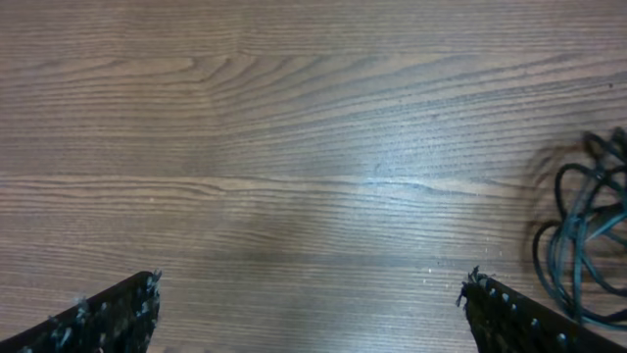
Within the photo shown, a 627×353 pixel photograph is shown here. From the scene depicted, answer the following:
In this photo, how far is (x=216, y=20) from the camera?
328mm

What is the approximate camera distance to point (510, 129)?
0.978ft

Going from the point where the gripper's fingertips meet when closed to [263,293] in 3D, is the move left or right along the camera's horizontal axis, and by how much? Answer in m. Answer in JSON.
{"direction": "left", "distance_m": 0.048}

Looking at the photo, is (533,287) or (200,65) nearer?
(533,287)

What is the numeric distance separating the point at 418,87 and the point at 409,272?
0.574 ft

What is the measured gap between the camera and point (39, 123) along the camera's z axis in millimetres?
329

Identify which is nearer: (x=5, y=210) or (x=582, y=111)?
(x=582, y=111)

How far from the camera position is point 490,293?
8.3 centimetres

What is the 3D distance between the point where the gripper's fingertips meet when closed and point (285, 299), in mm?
218

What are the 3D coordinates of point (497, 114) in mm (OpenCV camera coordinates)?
(173, -60, 300)

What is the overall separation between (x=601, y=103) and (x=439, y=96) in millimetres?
149

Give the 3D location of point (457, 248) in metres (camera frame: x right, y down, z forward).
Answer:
(0.130, 0.065, 0.291)

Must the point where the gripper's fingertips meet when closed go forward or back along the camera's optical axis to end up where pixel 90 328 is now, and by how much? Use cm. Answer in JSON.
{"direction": "back", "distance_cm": 2.9}

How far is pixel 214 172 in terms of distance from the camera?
0.312 meters

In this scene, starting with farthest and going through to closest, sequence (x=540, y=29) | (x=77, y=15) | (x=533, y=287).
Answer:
(x=77, y=15) > (x=540, y=29) > (x=533, y=287)

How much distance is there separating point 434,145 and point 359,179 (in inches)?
3.09

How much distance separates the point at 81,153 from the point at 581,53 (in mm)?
502

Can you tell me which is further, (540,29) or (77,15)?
(77,15)

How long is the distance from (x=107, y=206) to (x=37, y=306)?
0.387 feet

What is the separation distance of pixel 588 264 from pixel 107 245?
0.450 m

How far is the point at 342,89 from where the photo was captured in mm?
312

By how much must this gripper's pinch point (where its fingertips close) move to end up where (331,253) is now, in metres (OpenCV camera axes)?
(0.016, 0.037, 0.203)

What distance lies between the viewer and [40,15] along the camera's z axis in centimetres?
34.2

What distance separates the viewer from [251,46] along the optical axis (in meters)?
0.323

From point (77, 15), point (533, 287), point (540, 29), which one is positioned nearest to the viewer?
point (533, 287)

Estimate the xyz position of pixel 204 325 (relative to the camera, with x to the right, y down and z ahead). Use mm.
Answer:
(-105, 139, 299)

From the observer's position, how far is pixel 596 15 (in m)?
0.303
